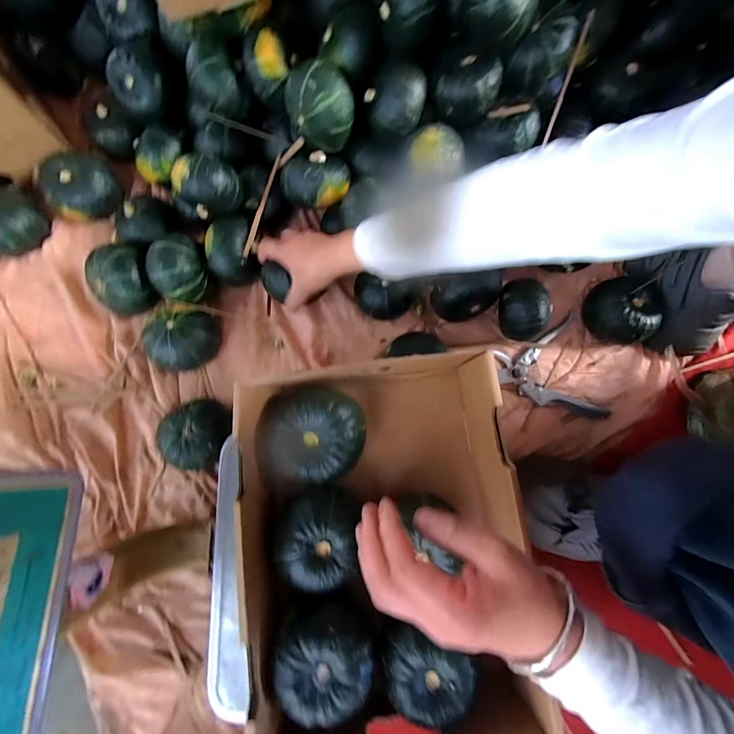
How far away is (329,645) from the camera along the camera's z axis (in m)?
0.297

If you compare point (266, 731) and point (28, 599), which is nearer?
point (28, 599)

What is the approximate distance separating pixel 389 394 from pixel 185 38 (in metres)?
0.572

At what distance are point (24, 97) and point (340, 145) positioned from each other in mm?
459

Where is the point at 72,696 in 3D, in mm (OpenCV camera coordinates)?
(-378, 423, 431)

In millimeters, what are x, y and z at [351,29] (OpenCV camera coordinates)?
(-19, -402, 400)

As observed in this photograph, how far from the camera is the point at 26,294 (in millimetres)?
502

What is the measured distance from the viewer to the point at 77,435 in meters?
0.466

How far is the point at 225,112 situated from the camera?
1.543 feet

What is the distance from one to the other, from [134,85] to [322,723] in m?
0.773

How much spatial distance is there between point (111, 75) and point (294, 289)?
0.390 meters

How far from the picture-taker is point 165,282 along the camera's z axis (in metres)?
0.444

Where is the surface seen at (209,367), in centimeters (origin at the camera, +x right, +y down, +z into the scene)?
(-23.2, 0.0, 49.6)

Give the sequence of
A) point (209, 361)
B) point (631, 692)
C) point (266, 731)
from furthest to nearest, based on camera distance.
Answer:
point (209, 361) > point (266, 731) > point (631, 692)

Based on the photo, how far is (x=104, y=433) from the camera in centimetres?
47.3

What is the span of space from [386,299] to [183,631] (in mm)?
515

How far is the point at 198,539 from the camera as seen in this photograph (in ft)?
1.403

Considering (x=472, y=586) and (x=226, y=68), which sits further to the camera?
(x=226, y=68)

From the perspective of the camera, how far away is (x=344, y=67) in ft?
1.374

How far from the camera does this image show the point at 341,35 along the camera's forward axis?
40.3 cm

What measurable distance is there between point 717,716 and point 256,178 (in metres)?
0.669

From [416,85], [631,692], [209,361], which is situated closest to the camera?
[631,692]
